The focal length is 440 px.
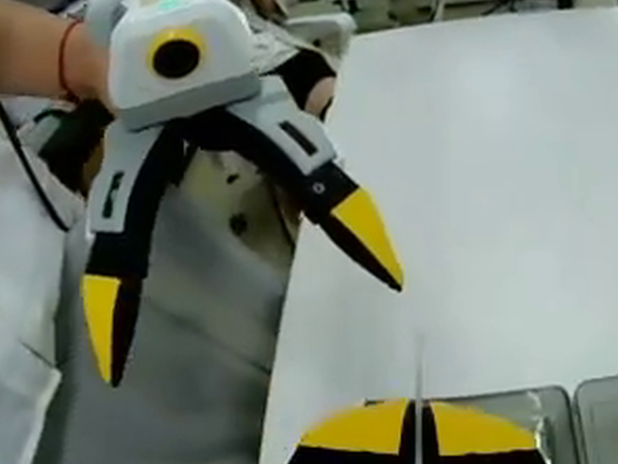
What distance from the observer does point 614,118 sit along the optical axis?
373mm

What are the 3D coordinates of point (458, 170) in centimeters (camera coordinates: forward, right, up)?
(40.0, 14.1, 5.9)

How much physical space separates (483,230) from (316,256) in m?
0.145

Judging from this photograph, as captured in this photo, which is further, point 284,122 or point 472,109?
point 472,109

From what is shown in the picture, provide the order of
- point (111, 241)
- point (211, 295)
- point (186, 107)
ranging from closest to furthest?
point (111, 241), point (186, 107), point (211, 295)

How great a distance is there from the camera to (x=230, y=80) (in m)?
0.211

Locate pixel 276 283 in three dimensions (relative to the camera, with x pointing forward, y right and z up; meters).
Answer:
(0.380, -0.029, -0.044)

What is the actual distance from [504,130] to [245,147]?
300 millimetres

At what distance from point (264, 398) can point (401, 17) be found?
3.003 metres

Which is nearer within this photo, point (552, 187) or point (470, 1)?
point (552, 187)

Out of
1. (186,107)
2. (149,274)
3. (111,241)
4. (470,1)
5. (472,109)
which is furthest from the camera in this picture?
(470,1)

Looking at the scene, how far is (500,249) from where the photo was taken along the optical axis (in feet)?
1.063

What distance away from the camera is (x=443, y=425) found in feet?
0.311

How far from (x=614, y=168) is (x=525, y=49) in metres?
0.275

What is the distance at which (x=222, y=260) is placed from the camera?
1.138 ft

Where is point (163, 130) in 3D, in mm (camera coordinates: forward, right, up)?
(226, -80, 52)

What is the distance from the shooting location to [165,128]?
0.742 ft

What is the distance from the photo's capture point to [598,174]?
33.5 centimetres

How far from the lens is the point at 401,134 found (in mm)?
467

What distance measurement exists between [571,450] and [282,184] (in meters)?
0.210

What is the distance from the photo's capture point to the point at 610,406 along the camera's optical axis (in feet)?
0.616

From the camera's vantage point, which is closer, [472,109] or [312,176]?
[312,176]

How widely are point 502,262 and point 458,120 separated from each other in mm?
203
